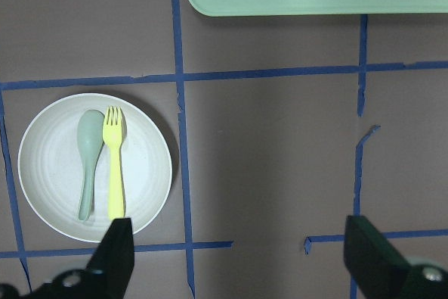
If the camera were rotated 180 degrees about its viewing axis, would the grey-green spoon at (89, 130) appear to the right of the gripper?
Yes
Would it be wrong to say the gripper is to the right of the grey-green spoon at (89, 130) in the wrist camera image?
No
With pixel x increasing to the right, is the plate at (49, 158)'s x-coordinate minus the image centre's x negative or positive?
Negative
